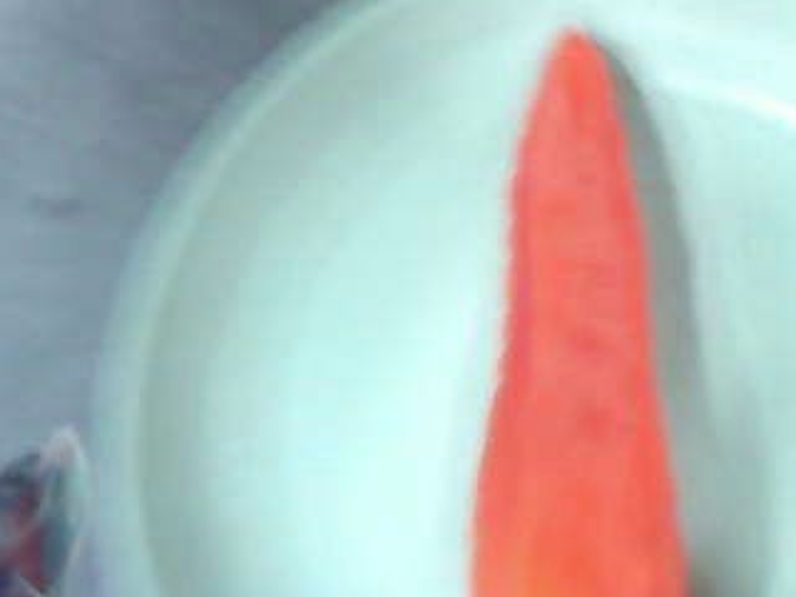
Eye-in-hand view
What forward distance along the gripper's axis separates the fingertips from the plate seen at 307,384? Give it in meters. about 0.105 m
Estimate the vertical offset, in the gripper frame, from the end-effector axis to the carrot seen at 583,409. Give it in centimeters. 2.4 cm down
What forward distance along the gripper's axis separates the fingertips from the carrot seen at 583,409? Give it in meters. about 0.058 m
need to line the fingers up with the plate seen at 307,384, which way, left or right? left
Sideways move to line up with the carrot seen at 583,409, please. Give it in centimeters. 1.9 cm right
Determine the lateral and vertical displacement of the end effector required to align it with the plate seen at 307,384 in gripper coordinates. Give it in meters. 0.037 m left / 0.044 m down
